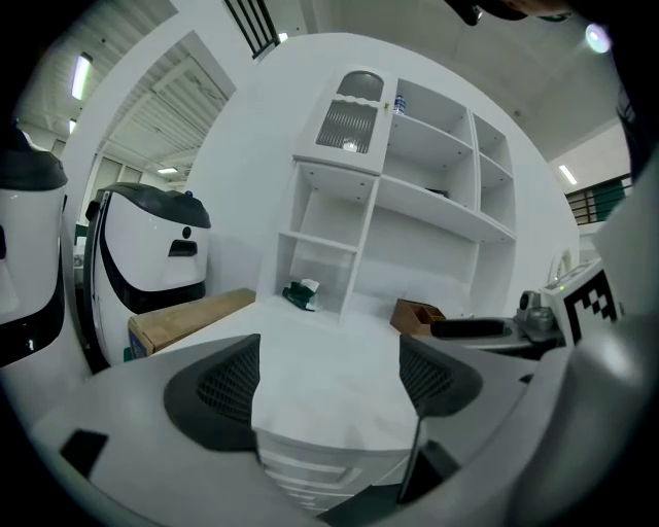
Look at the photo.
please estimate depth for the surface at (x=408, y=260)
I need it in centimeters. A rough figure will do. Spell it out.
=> Seventy-two centimetres.
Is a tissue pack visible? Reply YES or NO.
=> YES.
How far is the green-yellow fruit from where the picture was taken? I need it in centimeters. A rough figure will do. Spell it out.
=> Not in this picture.
